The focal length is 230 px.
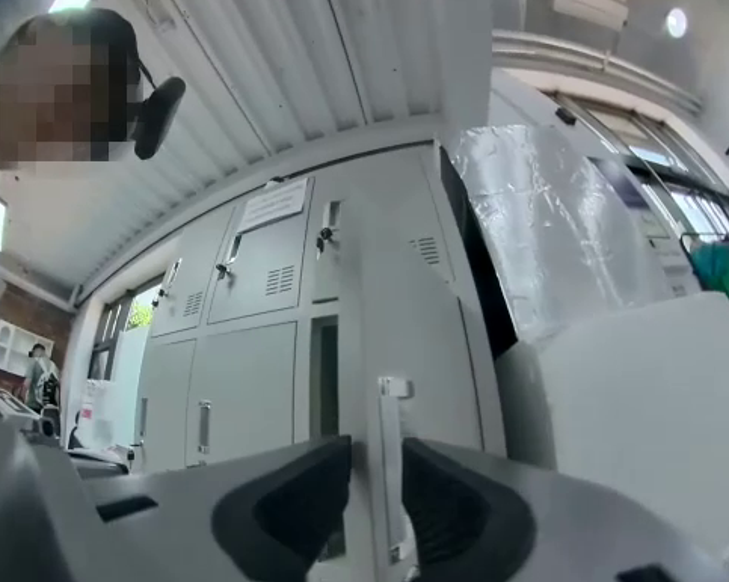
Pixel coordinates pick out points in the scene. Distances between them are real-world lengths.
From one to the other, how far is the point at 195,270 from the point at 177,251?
0.733 feet

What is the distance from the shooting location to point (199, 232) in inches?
27.85

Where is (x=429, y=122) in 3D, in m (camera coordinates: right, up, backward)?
(0.402, 1.116, -1.317)

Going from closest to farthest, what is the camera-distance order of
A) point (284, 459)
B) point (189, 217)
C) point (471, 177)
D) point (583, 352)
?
point (284, 459) < point (583, 352) < point (471, 177) < point (189, 217)

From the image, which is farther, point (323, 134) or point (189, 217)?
point (189, 217)

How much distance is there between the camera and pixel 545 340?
269 millimetres

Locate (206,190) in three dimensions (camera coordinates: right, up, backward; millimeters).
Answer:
(-1337, 882, -1696)

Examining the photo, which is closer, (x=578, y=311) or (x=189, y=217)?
(x=578, y=311)

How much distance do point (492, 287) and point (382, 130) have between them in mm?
1456

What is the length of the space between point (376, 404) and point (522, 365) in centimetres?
27.6

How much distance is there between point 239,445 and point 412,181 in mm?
665

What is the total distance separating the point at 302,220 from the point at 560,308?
574 mm

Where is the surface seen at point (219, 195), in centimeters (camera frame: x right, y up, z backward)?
(-112.3, 77.0, -159.7)

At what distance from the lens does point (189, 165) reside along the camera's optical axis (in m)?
1.51

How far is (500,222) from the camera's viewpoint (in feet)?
1.38

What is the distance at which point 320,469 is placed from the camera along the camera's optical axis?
0.245 ft

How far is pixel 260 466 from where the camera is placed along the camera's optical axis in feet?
0.21

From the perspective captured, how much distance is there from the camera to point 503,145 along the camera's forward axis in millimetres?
544

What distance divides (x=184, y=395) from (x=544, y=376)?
69.8cm

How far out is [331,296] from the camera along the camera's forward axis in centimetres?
41.8

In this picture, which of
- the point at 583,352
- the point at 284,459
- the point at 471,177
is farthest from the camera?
the point at 471,177

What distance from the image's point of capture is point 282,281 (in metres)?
0.47

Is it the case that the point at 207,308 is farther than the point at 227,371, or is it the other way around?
the point at 207,308
